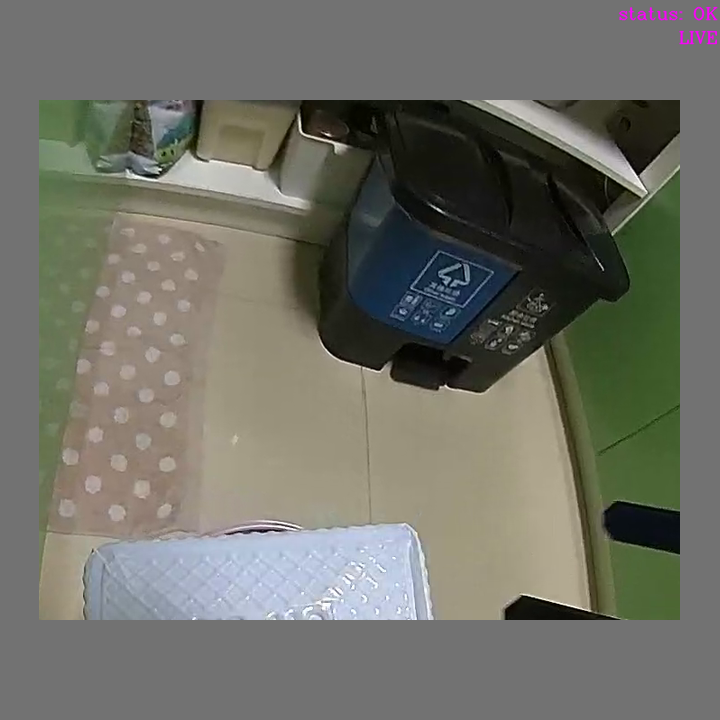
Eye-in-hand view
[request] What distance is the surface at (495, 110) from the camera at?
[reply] 0.839 m, roughly.
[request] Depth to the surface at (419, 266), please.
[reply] It's about 0.754 m away.
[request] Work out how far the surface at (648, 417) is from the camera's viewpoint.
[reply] 0.902 m from the camera.
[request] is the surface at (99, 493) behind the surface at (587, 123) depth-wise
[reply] No.
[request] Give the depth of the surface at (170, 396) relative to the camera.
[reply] It's about 0.781 m away.
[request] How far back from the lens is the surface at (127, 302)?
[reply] 0.842 m from the camera.
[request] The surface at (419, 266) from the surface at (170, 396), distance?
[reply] My estimate is 0.402 m.
